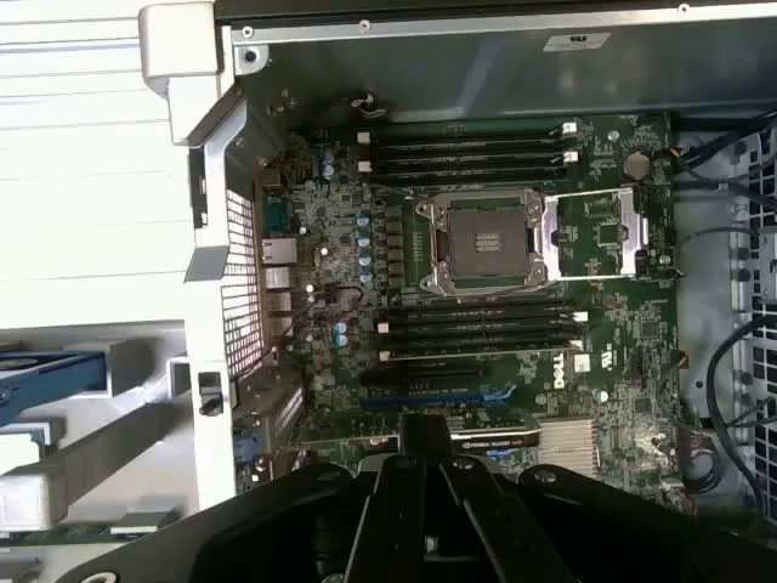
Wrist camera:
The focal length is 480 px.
Horizontal direction for moving the green circuit board seen at (611, 377) to the small square chip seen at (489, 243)? (left/right)
left
hey, in this photo is the motherboard seen at (474, 272) on the left or right side of the green circuit board seen at (611, 377)?
left
Is the motherboard seen at (474, 272) located up or down from the green circuit board seen at (611, 377), as seen in the picture?
up
I'm curious, is the small square chip narrower than 0.09 meters? True or false?
true
